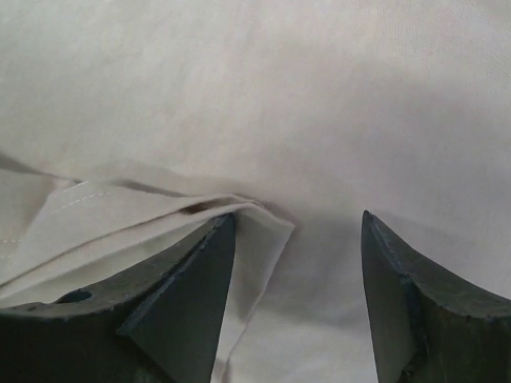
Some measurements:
The left/right displacement of the cloth seen at column 432, row 75 relative to the tool tip is 50 millimetres to the right.
The distance from the camera to the cloth seen at column 432, row 75 is 153 millimetres.
